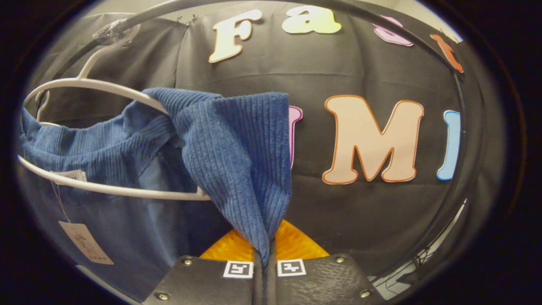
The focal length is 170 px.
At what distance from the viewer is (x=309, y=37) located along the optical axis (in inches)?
18.42

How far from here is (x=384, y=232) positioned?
0.445 m

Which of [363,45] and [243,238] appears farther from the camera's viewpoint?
[363,45]

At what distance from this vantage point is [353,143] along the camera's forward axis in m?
0.442

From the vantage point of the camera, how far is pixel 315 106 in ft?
1.584

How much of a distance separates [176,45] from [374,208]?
52.61 inches

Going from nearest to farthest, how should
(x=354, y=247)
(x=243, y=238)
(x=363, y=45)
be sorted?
(x=243, y=238) → (x=363, y=45) → (x=354, y=247)

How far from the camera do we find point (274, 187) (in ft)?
0.330

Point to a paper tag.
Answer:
(84, 242)

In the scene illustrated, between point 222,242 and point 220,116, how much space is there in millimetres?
92

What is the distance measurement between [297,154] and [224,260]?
47.5cm

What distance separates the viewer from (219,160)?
89mm

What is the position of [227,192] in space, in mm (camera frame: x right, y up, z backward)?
(-26, -27, -91)

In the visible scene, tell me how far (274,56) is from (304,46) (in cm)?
12.6

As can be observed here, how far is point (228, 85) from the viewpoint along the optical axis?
1.935ft

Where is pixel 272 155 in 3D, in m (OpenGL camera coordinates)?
(0.001, -0.002, -0.096)

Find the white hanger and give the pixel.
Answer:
[103,87]

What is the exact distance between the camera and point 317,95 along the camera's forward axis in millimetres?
478

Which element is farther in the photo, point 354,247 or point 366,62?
point 354,247
